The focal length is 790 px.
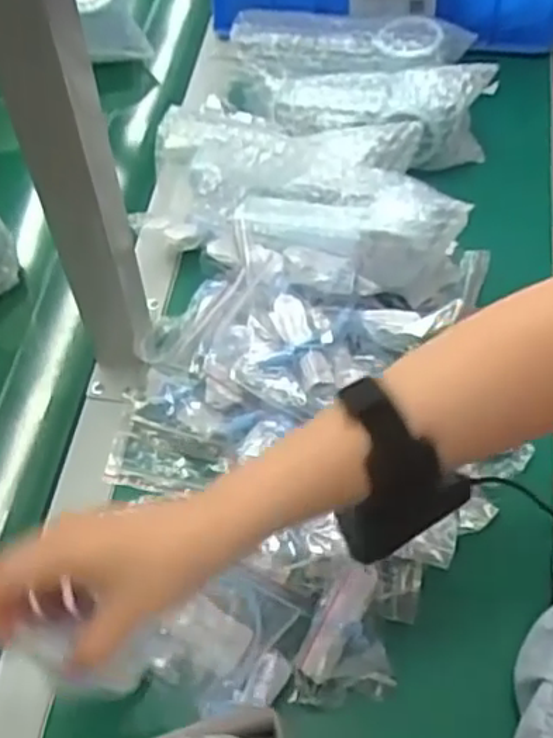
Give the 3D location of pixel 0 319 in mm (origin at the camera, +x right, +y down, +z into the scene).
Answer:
(-247, -44, 690)

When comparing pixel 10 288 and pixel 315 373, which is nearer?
pixel 315 373

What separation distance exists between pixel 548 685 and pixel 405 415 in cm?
16.4

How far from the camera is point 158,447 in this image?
1.824 feet

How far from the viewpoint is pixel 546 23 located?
0.78 metres

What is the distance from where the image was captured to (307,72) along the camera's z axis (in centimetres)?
70.7

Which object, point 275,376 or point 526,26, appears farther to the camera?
point 526,26

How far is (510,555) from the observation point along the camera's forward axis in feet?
1.70

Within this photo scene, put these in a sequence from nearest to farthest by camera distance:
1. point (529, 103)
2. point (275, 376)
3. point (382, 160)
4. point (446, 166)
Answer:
1. point (275, 376)
2. point (382, 160)
3. point (446, 166)
4. point (529, 103)

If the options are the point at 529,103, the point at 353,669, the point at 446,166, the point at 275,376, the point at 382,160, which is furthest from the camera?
the point at 529,103

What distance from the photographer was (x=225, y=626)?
47.6cm

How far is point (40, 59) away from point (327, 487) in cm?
25.1

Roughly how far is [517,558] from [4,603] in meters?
0.33

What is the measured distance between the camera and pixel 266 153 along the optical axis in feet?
1.95

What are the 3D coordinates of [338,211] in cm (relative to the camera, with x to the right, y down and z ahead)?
(4.4, -11.4, 59.0)

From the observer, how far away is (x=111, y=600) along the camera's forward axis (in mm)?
356

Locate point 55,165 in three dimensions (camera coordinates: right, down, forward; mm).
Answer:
(-125, -115, 444)

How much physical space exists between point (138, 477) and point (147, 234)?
0.20 m

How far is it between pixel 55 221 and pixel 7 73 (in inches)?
3.94

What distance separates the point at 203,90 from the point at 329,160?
191mm

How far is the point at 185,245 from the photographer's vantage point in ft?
2.11

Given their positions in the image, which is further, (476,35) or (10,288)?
(476,35)

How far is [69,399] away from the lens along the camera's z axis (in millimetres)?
567
